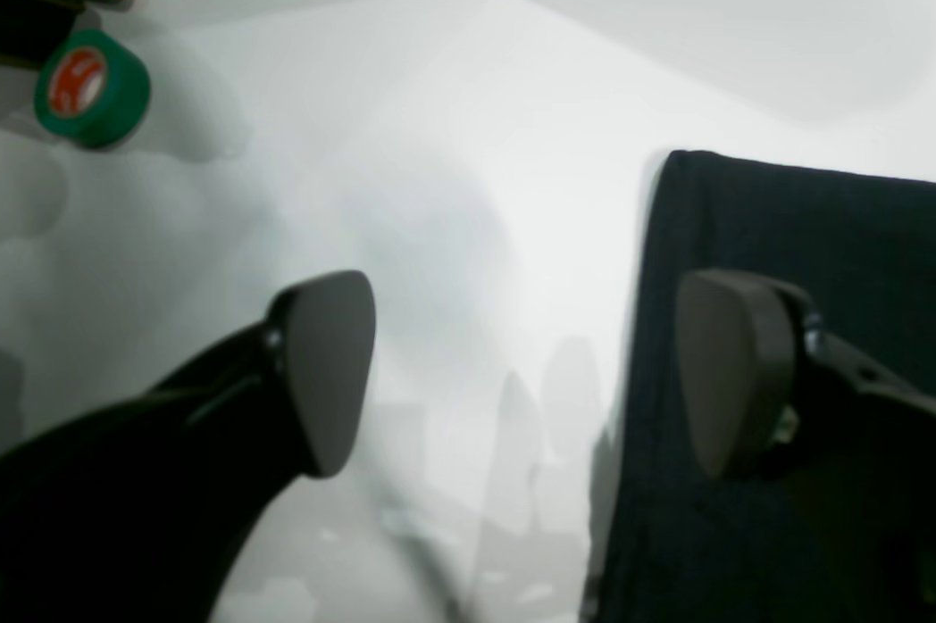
(1) What distance separates the green tape roll from the camera?
a) 0.43 m
b) 0.25 m
Solution: b
(2) Am I right that the green tape roll is wider than 0.023 m?
a) No
b) Yes
Solution: b
